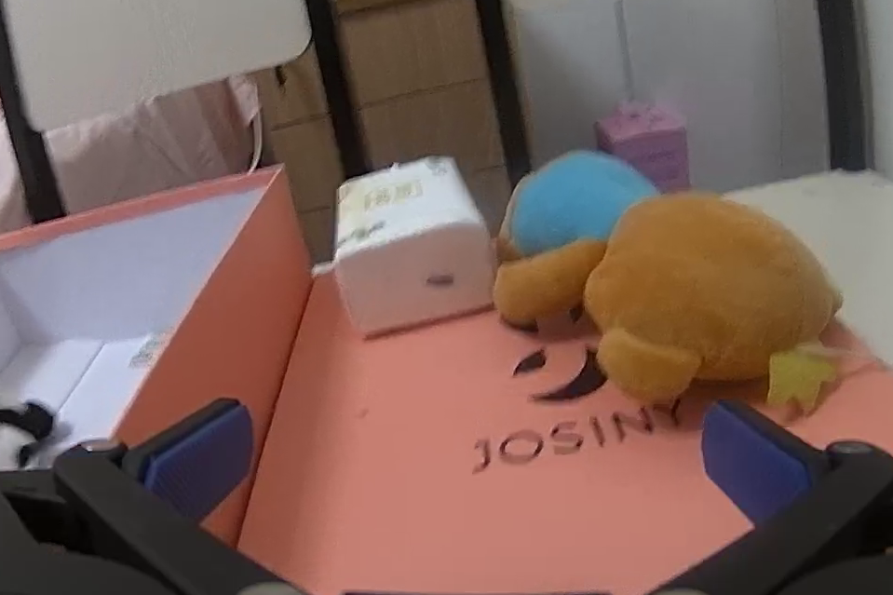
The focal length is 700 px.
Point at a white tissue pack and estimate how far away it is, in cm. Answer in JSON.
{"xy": [411, 251], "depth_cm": 38.3}
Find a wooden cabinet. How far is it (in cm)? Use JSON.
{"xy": [400, 85], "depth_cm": 101.9}
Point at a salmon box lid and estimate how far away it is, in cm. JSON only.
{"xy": [400, 438], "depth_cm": 31.5}
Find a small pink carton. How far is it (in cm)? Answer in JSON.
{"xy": [642, 130], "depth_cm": 121.7}
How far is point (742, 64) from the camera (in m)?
0.887
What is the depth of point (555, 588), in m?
0.220
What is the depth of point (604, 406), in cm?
30.9
